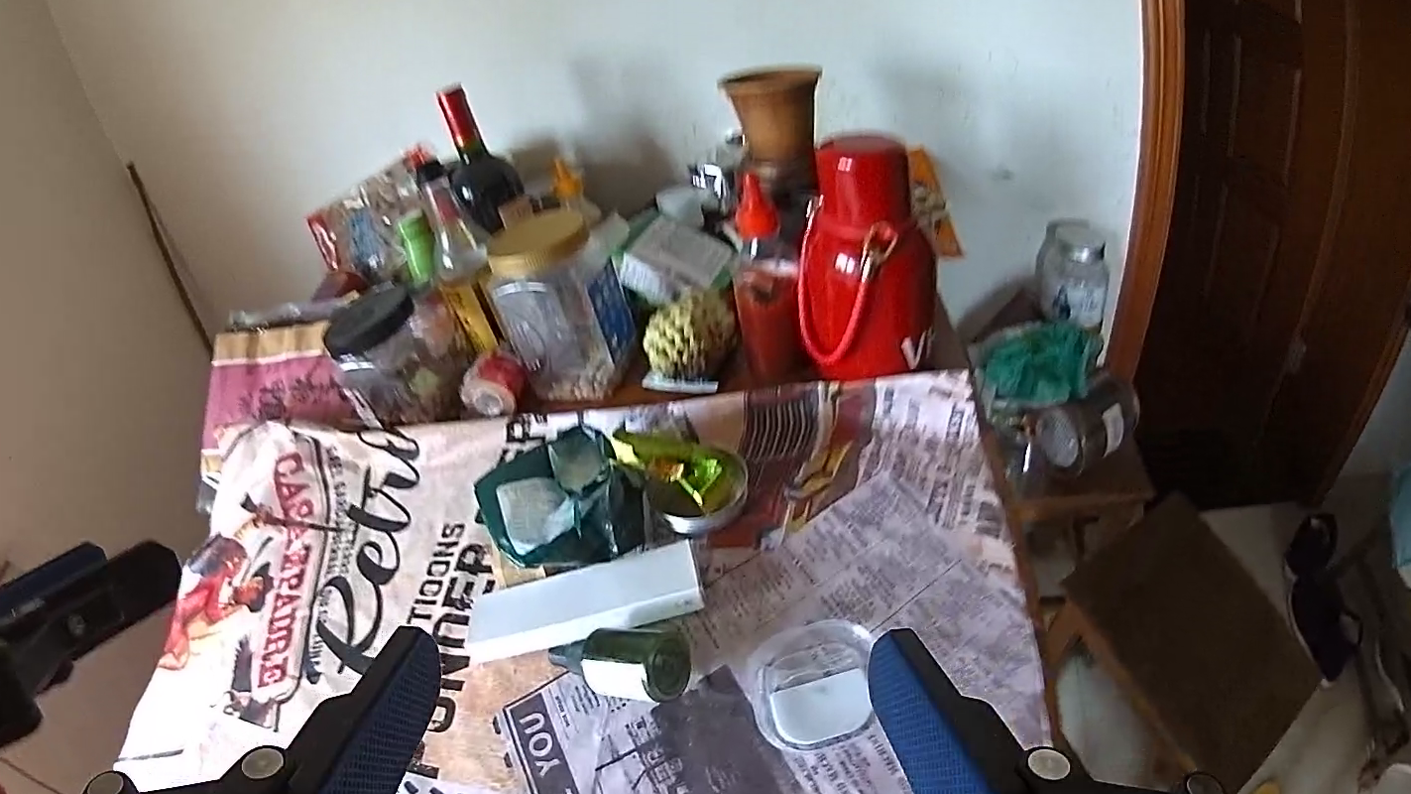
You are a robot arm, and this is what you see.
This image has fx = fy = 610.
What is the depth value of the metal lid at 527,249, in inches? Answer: Estimated at 18.3 inches.
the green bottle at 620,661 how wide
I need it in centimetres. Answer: I'd estimate 3.8 centimetres.
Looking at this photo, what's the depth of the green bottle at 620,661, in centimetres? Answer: It's about 31.4 centimetres away.
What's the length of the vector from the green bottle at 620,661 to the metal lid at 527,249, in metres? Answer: 0.330 metres
